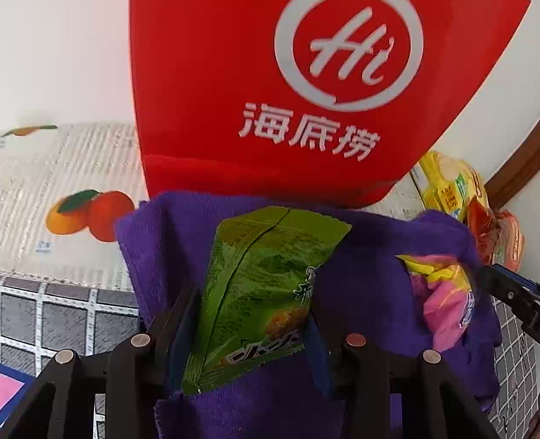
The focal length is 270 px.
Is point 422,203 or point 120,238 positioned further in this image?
point 422,203

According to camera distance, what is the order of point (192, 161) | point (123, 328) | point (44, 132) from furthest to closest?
1. point (44, 132)
2. point (192, 161)
3. point (123, 328)

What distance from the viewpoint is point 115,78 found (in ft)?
0.66

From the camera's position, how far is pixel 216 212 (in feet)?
0.59

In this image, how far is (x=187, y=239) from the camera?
176mm

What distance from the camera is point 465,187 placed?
0.922ft

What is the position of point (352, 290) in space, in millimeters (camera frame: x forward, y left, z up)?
(208, -69, -59)

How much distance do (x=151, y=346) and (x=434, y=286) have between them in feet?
0.71

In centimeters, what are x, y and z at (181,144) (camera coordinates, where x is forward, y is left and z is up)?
(16.3, 5.8, 5.0)

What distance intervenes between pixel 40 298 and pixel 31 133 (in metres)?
0.20

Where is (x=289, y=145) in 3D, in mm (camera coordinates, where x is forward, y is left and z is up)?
(172, -14, 49)

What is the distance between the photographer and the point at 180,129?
152 mm

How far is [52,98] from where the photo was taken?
7.51 inches

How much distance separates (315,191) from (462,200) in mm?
215

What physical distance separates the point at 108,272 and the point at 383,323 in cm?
22.5

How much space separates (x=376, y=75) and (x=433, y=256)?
7.07 inches

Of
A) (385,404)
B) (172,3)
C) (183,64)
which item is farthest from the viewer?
(183,64)

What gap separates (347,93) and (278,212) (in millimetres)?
85

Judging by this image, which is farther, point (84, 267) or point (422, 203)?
point (422, 203)

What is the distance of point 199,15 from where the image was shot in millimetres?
90

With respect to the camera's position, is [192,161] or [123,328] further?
[192,161]

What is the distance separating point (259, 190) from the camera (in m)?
0.21

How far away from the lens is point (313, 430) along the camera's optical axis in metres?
0.14
